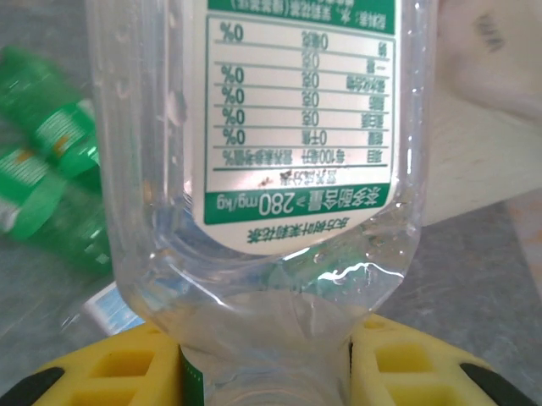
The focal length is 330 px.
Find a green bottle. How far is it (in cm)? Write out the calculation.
Pixel: (40, 103)
Edges: (30, 141), (79, 92)
Span in pixels = √((79 − 30)² + (141 − 92)²) = 69 px
Actual span ≈ 5.6 cm
Depth = focal length × actual span / span in pixels = 330 × 5.6 / 69 = 26.8 cm
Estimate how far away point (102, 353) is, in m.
0.067
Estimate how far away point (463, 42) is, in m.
0.355
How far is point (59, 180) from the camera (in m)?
0.239
